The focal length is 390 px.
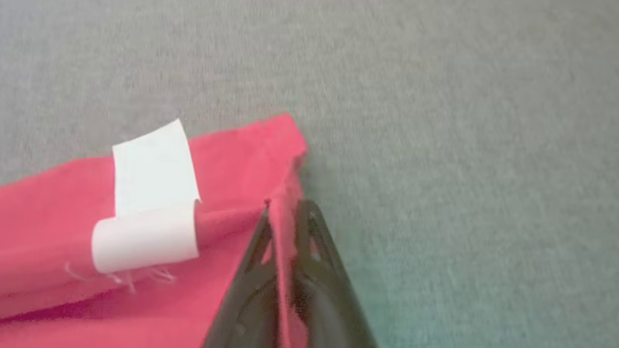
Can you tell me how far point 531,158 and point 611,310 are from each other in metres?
0.07

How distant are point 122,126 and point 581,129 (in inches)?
8.92

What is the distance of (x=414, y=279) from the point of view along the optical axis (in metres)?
0.16

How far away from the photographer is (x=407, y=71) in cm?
20.8

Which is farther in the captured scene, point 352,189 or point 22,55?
point 22,55

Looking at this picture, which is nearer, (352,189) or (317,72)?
(352,189)

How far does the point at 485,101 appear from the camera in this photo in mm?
199

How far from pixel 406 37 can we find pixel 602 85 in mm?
104

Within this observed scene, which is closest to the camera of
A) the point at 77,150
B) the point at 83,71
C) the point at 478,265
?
the point at 478,265

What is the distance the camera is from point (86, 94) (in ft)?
0.66

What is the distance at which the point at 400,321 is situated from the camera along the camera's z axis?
149 mm

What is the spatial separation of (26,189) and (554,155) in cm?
24.5

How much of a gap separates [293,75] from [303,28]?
3.8 centimetres

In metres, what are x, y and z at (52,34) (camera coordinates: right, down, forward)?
(-0.159, -0.087, 0.228)

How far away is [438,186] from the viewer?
176 millimetres

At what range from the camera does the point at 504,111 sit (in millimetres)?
196

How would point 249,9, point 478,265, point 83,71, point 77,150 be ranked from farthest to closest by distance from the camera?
point 249,9 > point 83,71 > point 77,150 > point 478,265

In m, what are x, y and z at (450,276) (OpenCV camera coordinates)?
(0.056, 0.041, 0.157)

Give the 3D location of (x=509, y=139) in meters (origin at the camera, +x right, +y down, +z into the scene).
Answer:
(0.095, -0.016, 0.188)

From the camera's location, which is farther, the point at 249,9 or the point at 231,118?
the point at 249,9

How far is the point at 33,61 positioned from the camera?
21.5cm

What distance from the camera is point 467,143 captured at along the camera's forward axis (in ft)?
0.61

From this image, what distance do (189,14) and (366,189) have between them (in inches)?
6.15
